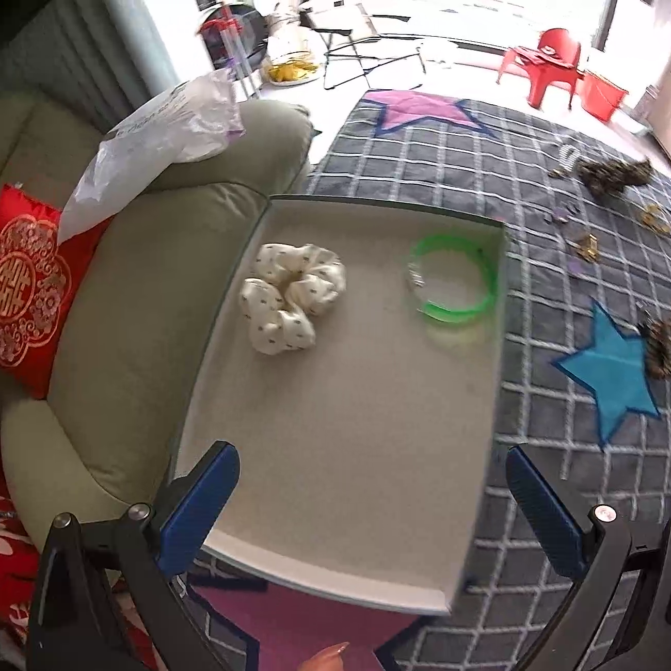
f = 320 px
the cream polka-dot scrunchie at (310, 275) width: 6.0 cm
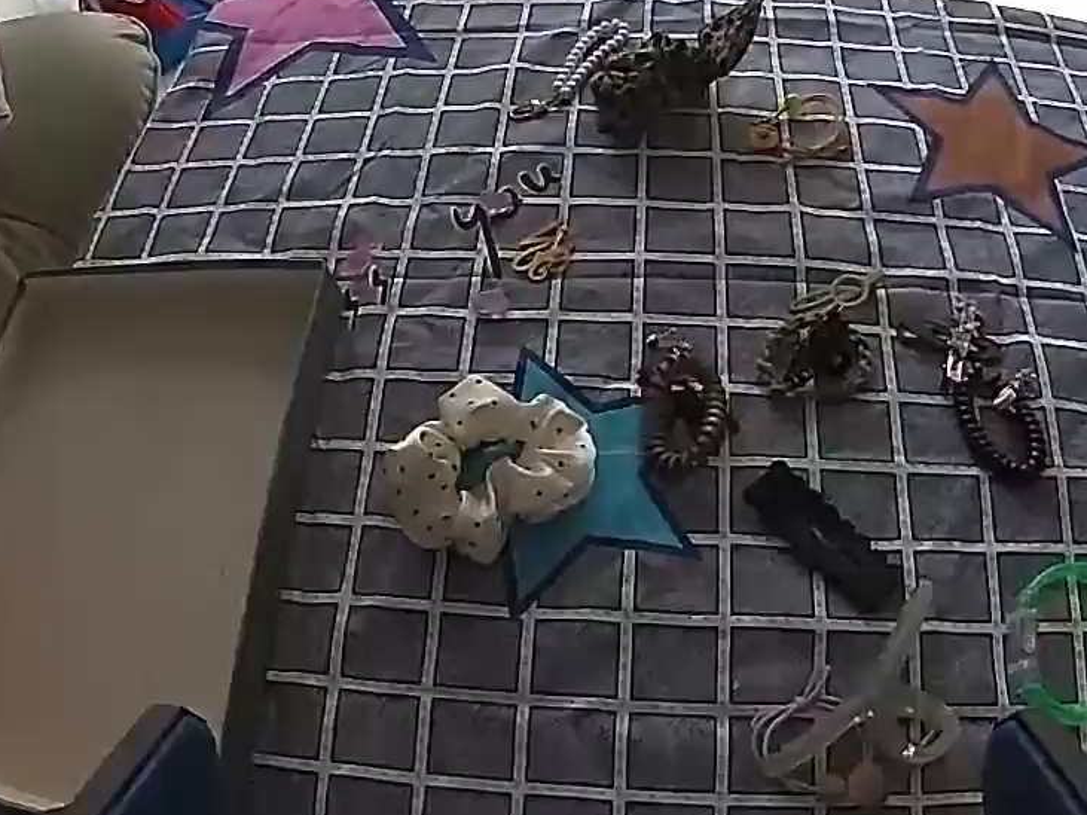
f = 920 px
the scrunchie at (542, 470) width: 6.4 cm
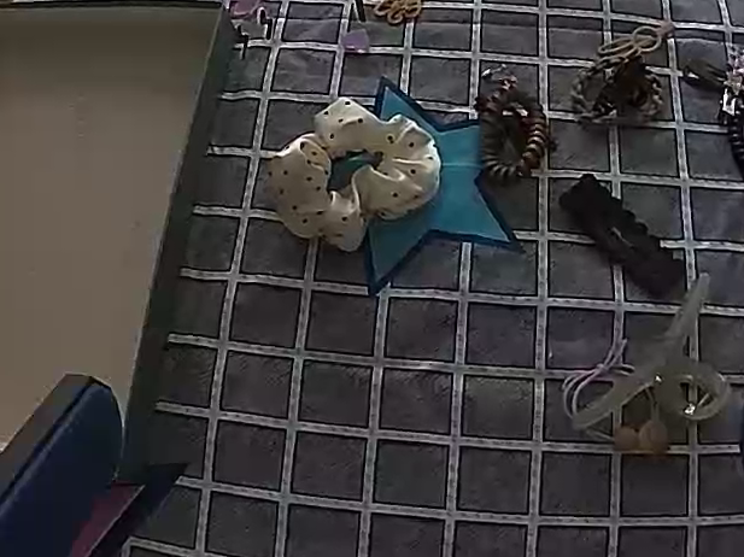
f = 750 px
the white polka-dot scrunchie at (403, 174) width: 6.8 cm
